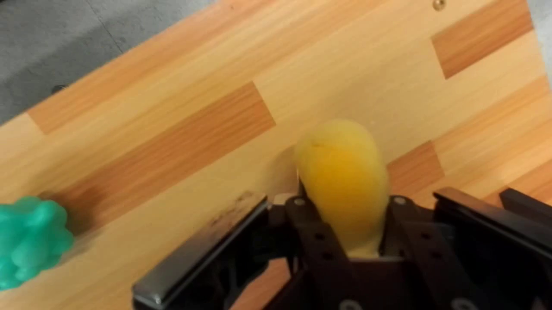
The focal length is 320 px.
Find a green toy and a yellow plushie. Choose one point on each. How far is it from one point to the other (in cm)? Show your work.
Green toy: at (37, 238), depth: about 16.2 cm
Yellow plushie: at (342, 171), depth: about 14.6 cm
Offset in the image plane: about 15.7 cm
Depth offset = 16.2 - 14.6 = 1.6 cm
Total distance = sqrt(offset in the image plane^2 + depth offset^2) = sqrt(15.7^2 + 1.6^2) = 15.8 cm
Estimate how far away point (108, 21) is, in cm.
68.9
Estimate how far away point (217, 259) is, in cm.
9.6
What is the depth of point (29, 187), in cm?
18.6
